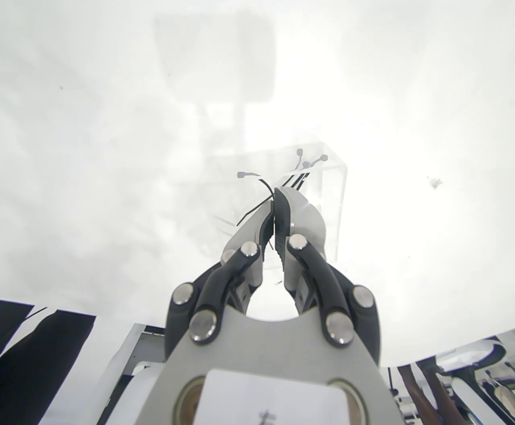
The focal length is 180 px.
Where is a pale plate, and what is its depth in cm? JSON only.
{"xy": [266, 403], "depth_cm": 4.2}
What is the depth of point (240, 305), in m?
0.077
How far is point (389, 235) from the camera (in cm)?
19.9
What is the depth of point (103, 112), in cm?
12.0
